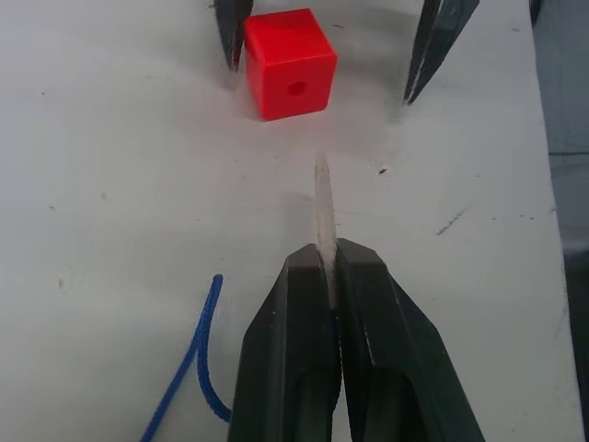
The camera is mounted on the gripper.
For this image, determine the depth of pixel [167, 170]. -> ~135 mm
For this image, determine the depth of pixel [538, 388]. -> ~112 mm
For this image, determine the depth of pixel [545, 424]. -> ~108 mm
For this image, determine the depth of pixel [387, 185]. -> ~140 mm
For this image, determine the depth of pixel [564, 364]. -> ~116 mm
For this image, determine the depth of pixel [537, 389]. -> ~112 mm
